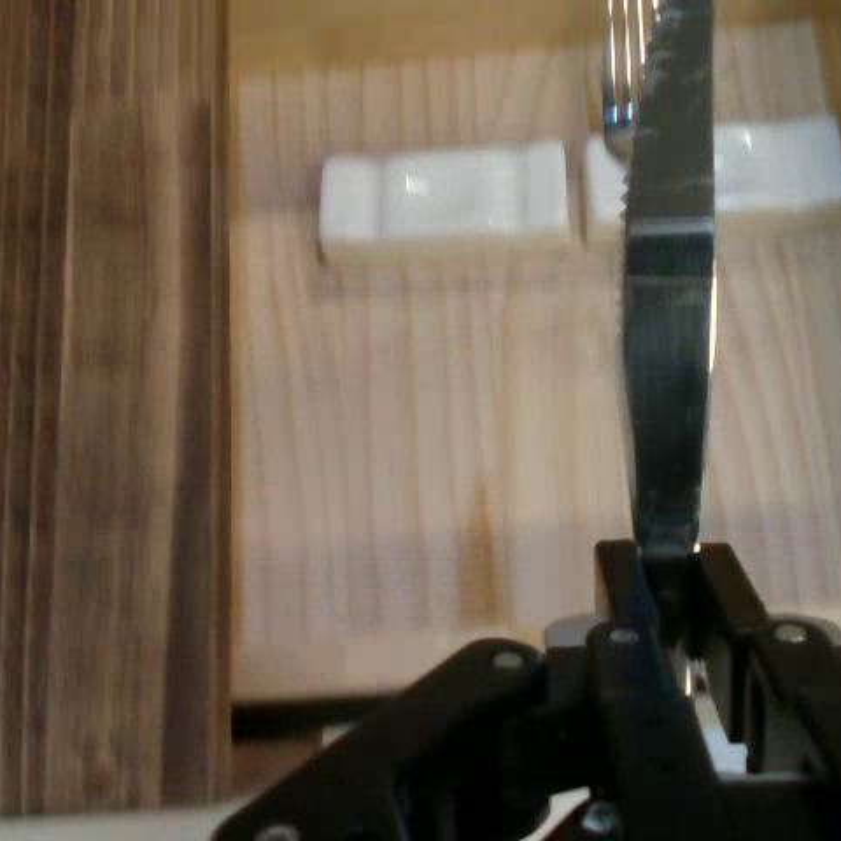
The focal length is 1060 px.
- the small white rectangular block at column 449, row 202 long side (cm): 10
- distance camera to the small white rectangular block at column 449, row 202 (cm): 44
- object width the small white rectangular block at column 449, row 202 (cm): 4
